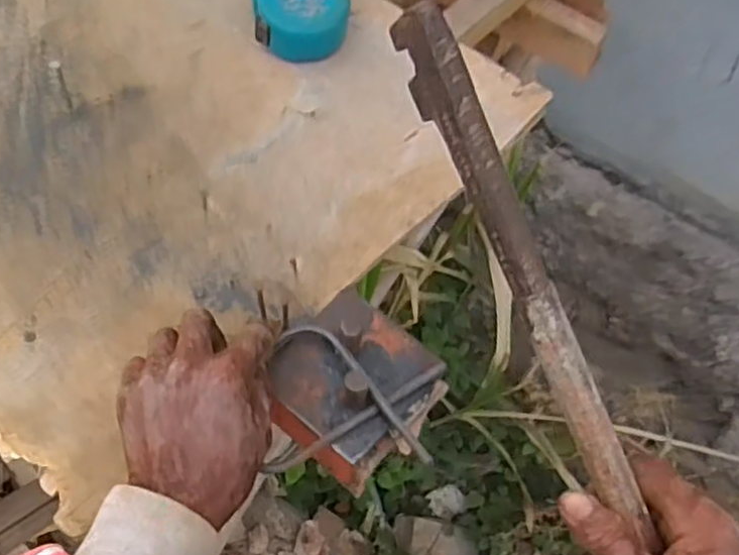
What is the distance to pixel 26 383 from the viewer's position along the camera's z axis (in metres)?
0.441

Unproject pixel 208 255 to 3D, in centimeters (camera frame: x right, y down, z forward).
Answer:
(-12.0, -1.6, 51.1)

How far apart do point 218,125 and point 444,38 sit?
28.1 centimetres

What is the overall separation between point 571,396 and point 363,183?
0.253 meters

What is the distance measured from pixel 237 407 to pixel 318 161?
250mm

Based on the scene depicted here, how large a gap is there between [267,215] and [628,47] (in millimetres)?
827

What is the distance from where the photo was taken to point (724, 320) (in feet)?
4.268

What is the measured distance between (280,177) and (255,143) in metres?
0.038

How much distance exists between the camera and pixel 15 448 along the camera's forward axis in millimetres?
414

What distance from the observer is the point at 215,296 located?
49.4cm

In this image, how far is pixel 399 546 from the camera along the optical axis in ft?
5.844

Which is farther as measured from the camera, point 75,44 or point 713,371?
point 713,371

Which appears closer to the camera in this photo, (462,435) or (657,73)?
(657,73)

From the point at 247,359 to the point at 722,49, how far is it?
96.3 cm

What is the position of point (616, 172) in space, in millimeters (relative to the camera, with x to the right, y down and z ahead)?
(415, -173, 1345)

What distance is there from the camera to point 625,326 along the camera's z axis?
1464 mm

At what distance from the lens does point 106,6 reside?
2.084 feet

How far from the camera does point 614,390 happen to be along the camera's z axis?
1.646 m

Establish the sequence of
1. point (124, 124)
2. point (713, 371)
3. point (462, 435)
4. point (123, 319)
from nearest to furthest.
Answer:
1. point (123, 319)
2. point (124, 124)
3. point (713, 371)
4. point (462, 435)

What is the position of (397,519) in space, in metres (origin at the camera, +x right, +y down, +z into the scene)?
(0.070, 0.634, 1.811)

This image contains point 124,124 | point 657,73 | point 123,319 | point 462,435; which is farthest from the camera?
point 462,435

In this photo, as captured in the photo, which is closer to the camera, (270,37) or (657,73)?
(270,37)

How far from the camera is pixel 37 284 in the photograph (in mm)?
481
